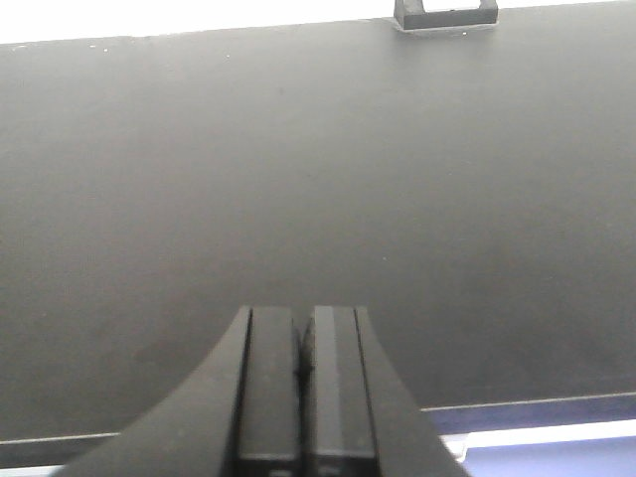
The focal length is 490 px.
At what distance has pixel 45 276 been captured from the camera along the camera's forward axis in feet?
1.13

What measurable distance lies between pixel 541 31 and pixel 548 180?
433mm

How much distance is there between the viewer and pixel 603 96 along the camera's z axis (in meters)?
0.52

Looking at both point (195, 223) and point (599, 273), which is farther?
point (195, 223)

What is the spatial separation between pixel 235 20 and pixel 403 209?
0.66 metres

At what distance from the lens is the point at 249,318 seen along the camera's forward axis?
10.7cm

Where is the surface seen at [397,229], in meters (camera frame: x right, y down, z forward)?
(0.067, 0.009, 0.364)

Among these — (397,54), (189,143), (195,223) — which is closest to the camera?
(195,223)

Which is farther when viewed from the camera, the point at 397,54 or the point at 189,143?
the point at 397,54

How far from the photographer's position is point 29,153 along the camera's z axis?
0.51 metres

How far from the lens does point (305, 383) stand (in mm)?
94

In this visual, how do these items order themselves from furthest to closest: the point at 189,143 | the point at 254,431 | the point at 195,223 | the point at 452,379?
the point at 189,143 → the point at 195,223 → the point at 452,379 → the point at 254,431

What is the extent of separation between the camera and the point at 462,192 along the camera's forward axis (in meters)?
0.40

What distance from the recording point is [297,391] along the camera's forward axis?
8.9 centimetres

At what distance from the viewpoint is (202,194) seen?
421 millimetres

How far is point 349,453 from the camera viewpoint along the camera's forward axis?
0.07m

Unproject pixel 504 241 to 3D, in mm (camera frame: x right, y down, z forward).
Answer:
(139, 18, 346)

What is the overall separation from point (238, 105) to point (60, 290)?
31.0 centimetres

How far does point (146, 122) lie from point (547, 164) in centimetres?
40.8

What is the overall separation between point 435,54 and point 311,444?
2.202 ft

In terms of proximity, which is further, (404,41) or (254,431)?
(404,41)

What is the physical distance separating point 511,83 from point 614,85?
106 millimetres

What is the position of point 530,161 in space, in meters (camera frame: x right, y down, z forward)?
(0.194, -0.048, 0.429)
